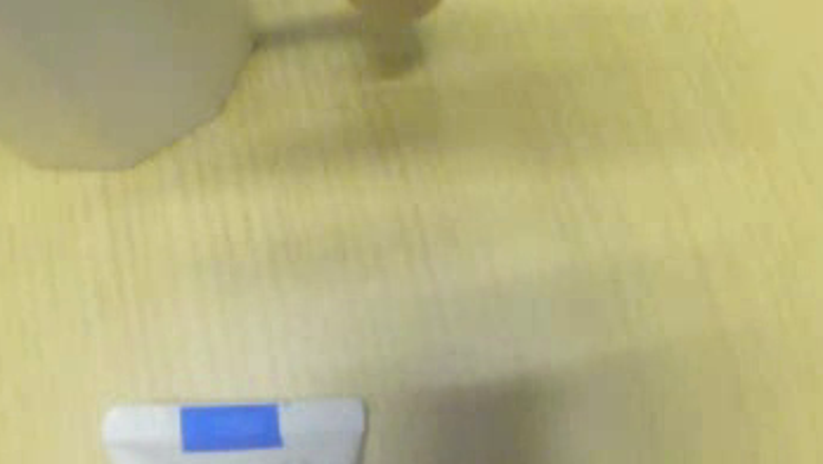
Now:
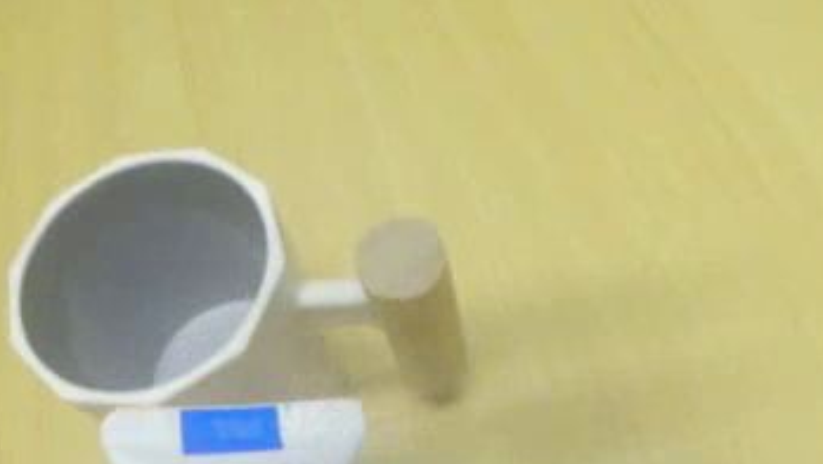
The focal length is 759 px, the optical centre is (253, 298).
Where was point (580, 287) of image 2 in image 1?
out of view
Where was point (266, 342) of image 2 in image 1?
out of view
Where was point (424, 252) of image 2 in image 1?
out of view
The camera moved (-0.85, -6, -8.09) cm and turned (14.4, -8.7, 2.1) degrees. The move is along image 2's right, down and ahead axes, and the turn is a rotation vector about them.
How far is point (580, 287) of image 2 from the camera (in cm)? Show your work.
Same point in image 1: out of view, so can't triangulate
Depth by eye ≈ 27.1 cm
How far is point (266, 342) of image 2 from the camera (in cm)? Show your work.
Same point in image 1: out of view, so can't triangulate
Depth by eye ≈ 18.4 cm
